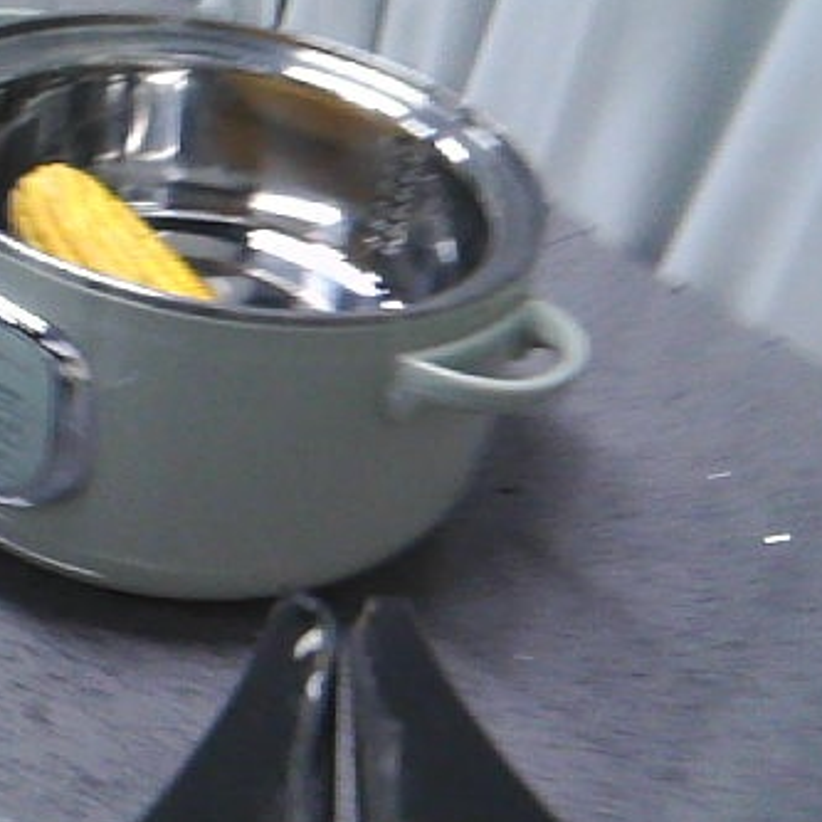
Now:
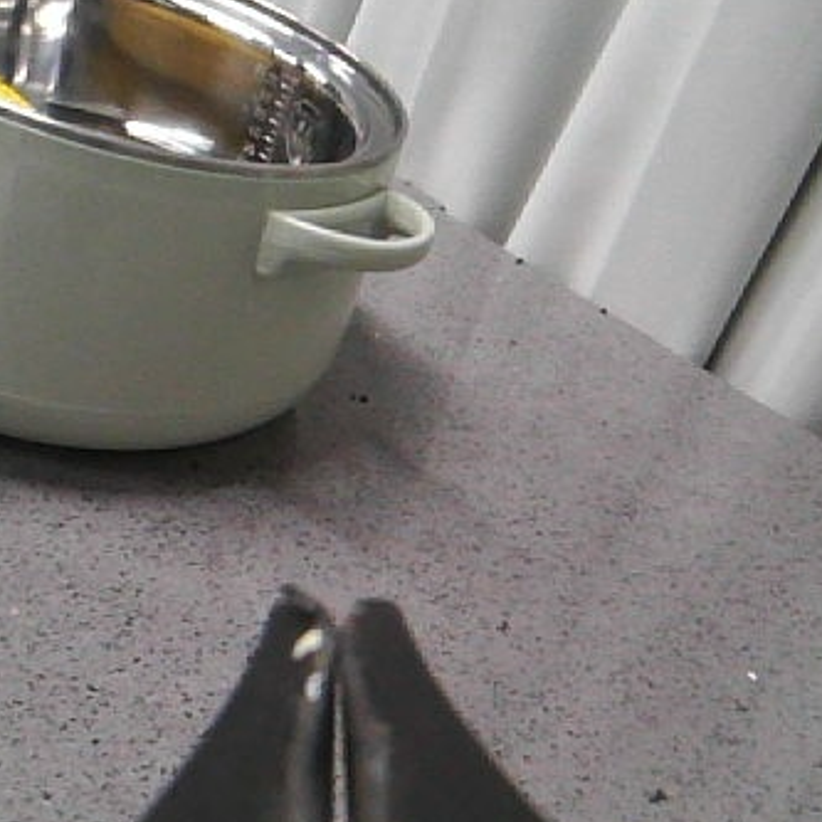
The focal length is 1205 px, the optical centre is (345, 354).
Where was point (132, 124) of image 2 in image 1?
[250, 207]
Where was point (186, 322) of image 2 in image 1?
[310, 476]
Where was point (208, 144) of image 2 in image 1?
[337, 217]
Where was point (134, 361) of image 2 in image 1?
[258, 519]
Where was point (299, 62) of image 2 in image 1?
[431, 138]
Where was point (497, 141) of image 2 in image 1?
[648, 155]
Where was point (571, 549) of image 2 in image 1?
[751, 664]
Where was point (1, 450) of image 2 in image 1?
[129, 601]
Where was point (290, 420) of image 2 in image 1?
[432, 527]
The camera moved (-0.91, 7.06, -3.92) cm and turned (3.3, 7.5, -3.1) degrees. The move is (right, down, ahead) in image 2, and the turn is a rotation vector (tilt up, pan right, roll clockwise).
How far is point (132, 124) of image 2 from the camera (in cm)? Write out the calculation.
In image 1: (250, 207)
Lens distortion: small
Without the rotation = (250, 207) rotated by (-3.3, -7.5, 3.1) degrees = (96, 266)
Parallax in y = 266 − 124 = 142 px
Pixels from centre = 266 − 354 = -88 px
Depth = (focal length × move down − pixels from centre × move ahead) ÷ parallax = (1205 × 7.06 − (-88) × (-3.92)) ÷ 142 = (8507.3 − 344.96) ÷ 142 = 8162.34 ÷ 142 = 57.5 cm
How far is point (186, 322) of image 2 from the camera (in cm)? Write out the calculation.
In image 1: (310, 476)
Lens distortion: small
Without the rotation = (310, 476) rotated by (-3.3, -7.5, 3.1) degrees = (141, 542)
Parallax in y = 542 − 322 = 220 px
Pixels from centre = 542 − 354 = 188 px
Depth = (focal length × move down − pixels from centre × move ahead) ÷ parallax = (1205 × 7.06 − 188 × (-3.92)) ÷ 220 = (8507.3 − (-736.96)) ÷ 220 = 9244.26 ÷ 220 = 42.0 cm
